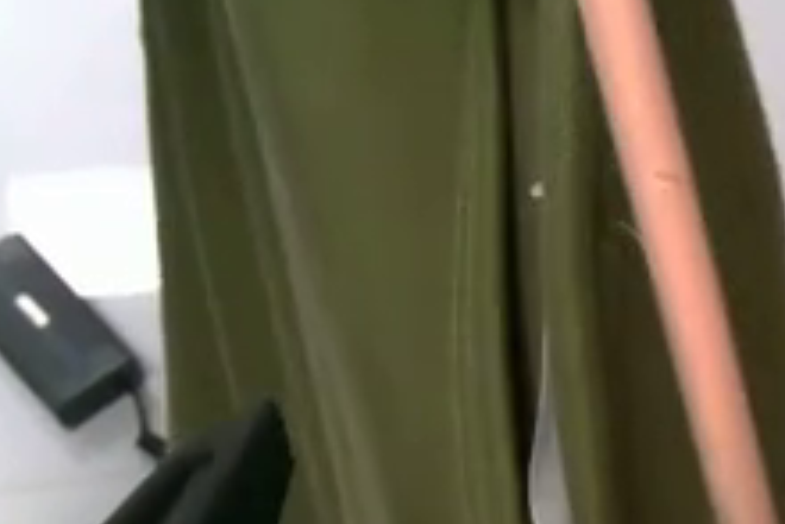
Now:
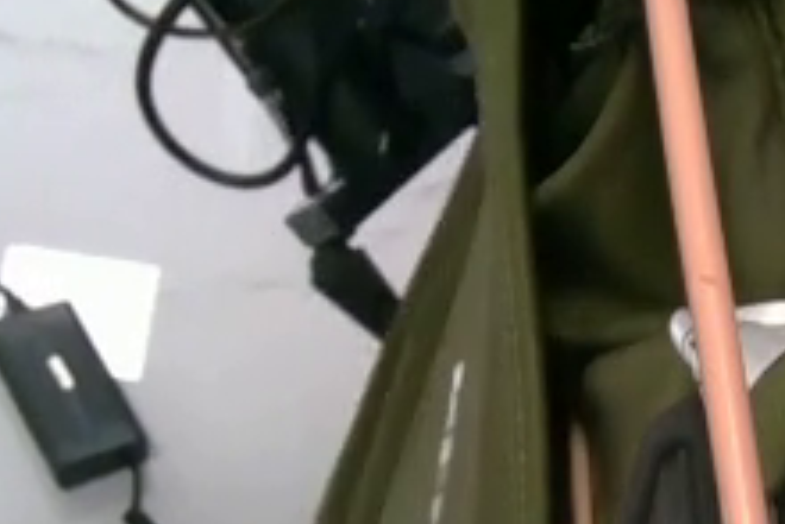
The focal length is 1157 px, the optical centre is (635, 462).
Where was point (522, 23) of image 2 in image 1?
moved
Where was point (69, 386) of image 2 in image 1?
[44, 322]
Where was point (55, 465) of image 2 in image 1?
[53, 406]
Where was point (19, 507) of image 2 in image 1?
[29, 457]
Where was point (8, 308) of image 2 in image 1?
out of view
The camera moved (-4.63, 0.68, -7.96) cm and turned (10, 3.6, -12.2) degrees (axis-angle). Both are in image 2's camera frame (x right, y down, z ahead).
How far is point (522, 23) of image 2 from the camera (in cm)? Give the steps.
In image 1: it moved, so can't triangulate
Estimated depth: about 18.0 cm
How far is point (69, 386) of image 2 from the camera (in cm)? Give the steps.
In image 1: (44, 322)
Lens distortion: small
With the camera's turn undone = (44, 322) rotated by (-10, -3.6, 12.2) degrees = (-18, 390)
Parallax in x = -18 - 69 = -87 px
Pixels from centre = -18 - 635 = -653 px
Depth = (focal length * move right - pixels from centre * move ahead) / parallax = (1157 * (-4.63) - (-653) * (-7.96)) / (-87) = (-5356.91 - 5197.88) / (-87) = -10554.79 / (-87) = 121.3 cm
